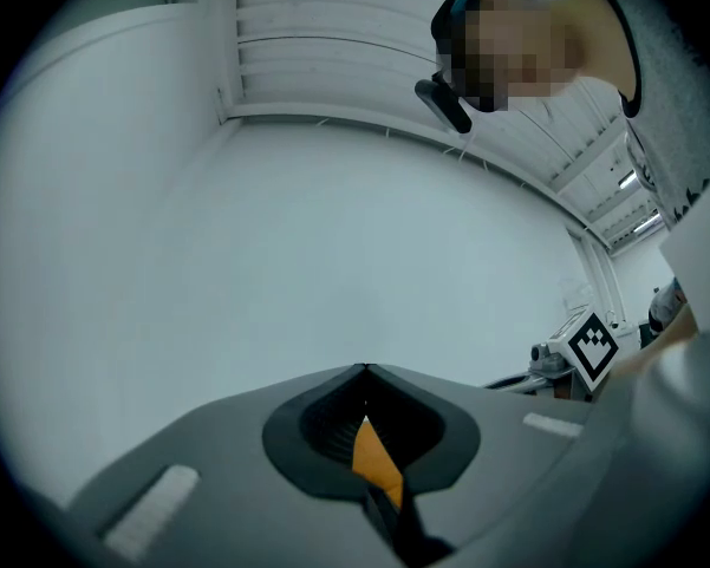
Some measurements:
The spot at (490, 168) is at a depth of 1.353 m.
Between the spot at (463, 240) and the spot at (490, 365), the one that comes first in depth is the spot at (490, 365).
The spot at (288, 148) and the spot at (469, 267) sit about 1.328 m from each other.
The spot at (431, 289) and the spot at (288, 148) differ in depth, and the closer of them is the spot at (431, 289).
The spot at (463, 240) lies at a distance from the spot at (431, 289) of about 0.425 m.
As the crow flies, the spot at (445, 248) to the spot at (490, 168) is 1.435 m.
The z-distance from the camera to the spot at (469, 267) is 0.852 m.
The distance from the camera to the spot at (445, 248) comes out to 0.867 m.
